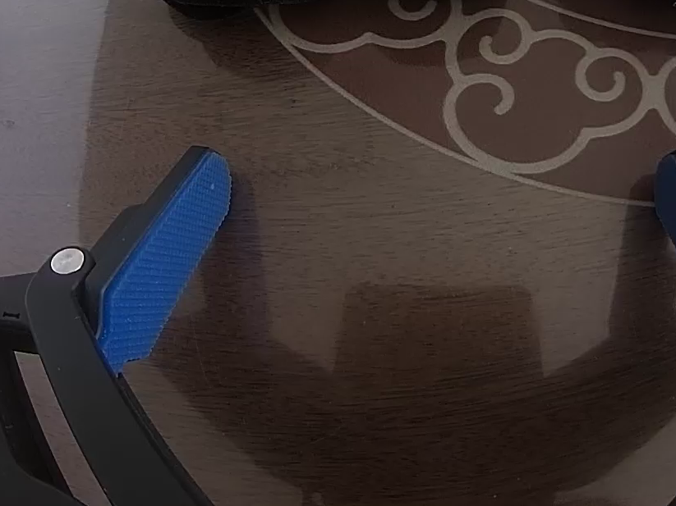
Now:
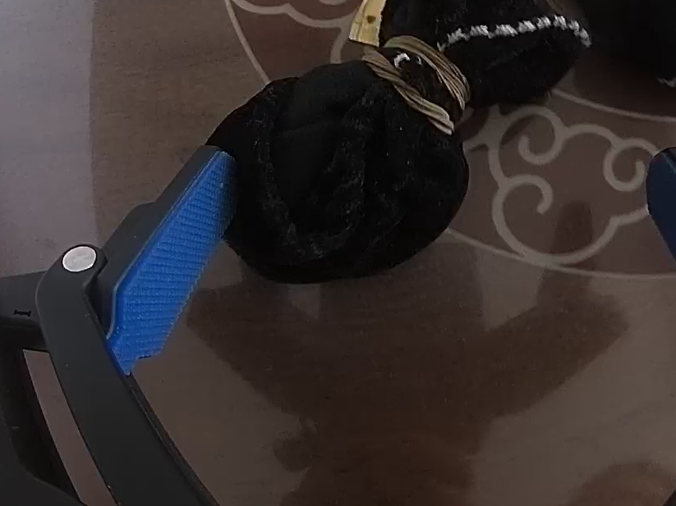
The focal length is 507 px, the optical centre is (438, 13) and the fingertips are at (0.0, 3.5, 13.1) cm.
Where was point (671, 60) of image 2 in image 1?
out of view
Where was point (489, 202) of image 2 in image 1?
[440, 99]
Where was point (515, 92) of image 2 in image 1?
out of view
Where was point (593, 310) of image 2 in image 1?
[557, 233]
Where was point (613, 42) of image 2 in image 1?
out of view
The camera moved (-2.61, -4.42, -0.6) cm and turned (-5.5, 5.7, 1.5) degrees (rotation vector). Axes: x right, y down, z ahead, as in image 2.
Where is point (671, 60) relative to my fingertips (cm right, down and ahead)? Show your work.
Match in image 1: out of view, so can't triangulate
Estimated depth ≈ 13.9 cm
Right of the camera ≈ 6.9 cm
Down from the camera ≈ 1.4 cm
From the fingertips = (right, down, depth) - fingertips = (6.9, 1.4, 13.9) - (0.0, 3.5, 13.1) = (6.9, -2.1, 0.8) cm
Between the fingers? no
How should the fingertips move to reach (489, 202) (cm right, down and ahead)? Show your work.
Match in image 1: (440, 99)
Lens distortion: small
Corrected for the turn = (440, 99) rotated by (5.5, -5.7, -1.5) degrees = (391, 50)
Shift in y = 50 - 202 = -152 px
Pixels from centre = 50 - 13 = 37 px
Depth = (focal length × move down - pixels from centre × move ahead) / shift = (507 × (-4.42) - 37 × (-0.6)) / (-152) = (-2240.94 - (-22.2)) / (-152) = -2218.74 / (-152) = 14.6 cm
Right of the camera ≈ 1.5 cm
Down from the camera ≈ 5.7 cm
From the fingertips = (right, down, depth) - fingertips = (1.5, 5.7, 14.6) - (0.0, 3.5, 13.1) = (1.5, 2.2, 1.5) cm
Between the fingers? no
